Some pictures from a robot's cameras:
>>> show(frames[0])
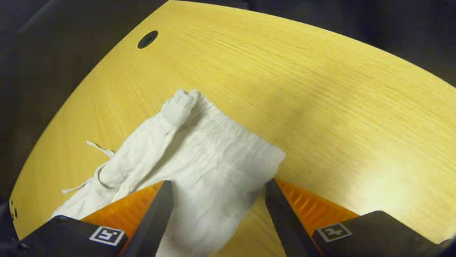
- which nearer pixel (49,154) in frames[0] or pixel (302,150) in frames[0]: pixel (302,150) in frames[0]
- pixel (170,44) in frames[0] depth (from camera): 312 millimetres
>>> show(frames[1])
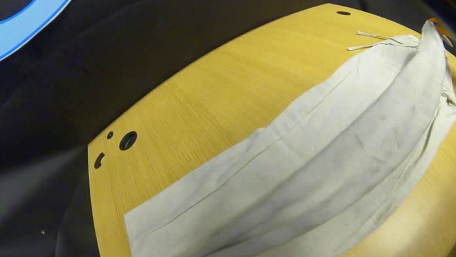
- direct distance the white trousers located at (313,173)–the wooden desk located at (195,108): 304 millimetres
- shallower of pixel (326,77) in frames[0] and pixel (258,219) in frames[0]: pixel (258,219) in frames[0]
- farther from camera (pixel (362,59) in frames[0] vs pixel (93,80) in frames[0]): pixel (93,80) in frames[0]
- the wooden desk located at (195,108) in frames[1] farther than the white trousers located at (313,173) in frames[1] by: 230 millimetres
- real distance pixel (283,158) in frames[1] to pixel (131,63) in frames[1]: 455 millimetres
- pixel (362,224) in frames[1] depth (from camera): 157 millimetres
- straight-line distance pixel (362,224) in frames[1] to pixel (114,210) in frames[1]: 396 millimetres
